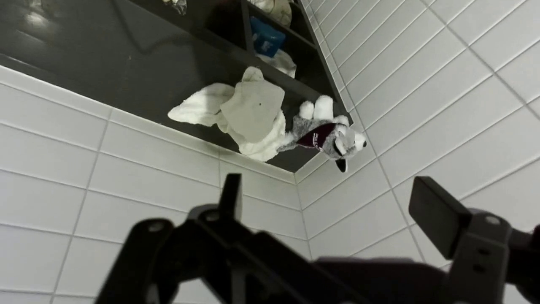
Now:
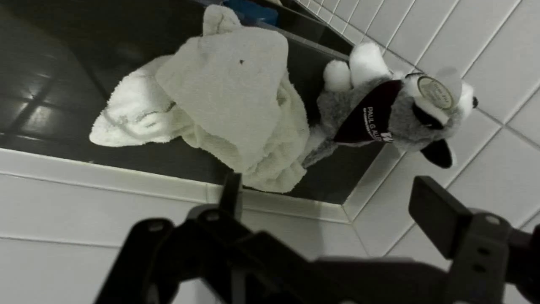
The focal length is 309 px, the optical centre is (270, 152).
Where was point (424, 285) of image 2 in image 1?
on the gripper
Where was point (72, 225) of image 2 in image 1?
[157, 160]
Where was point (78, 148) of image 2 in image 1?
[158, 117]
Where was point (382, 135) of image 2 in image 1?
[319, 148]
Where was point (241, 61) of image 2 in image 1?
[260, 104]
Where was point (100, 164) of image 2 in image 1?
[165, 126]
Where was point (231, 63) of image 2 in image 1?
[255, 104]
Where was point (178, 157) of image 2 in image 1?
[209, 131]
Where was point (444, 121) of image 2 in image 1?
[344, 153]
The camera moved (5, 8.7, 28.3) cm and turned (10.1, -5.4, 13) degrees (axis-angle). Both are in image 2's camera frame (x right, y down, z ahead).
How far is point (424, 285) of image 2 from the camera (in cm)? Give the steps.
Same point in image 1: it moves with the camera, so can't triangulate
Depth ≈ 8.5 cm
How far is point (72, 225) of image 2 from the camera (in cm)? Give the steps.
Same point in image 1: (157, 160)
Lens distortion: small
With the camera's turn undone = (157, 160) rotated by (-10.1, 5.4, -13) degrees = (197, 236)
Disparity in x = 197 - 72 = 125 px
Pixels from centre = 197 - 270 = -73 px
Depth = (focal length × move right - pixels from centre × move ahead) / disparity = (309 × 5 - (-73) × 28.3) / 125 = (1545 - (-2065.9)) / 125 = 3610.9 / 125 = 28.9 cm
